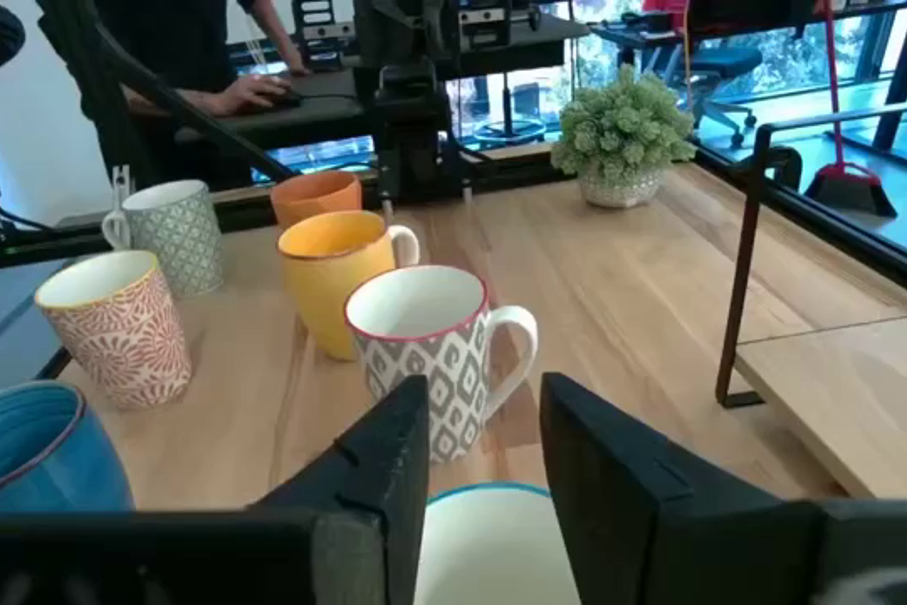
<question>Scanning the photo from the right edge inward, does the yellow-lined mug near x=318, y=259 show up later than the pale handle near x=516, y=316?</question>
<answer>Yes.</answer>
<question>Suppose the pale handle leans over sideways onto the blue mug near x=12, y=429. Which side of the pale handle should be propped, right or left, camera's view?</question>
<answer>Left.</answer>
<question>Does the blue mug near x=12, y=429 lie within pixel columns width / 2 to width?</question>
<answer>No.</answer>
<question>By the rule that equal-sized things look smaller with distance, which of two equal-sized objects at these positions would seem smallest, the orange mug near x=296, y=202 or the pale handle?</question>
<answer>The orange mug.</answer>
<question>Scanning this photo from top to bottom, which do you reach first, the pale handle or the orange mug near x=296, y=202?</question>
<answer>The orange mug.</answer>
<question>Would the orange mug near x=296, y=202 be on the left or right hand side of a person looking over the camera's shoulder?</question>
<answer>Left.</answer>
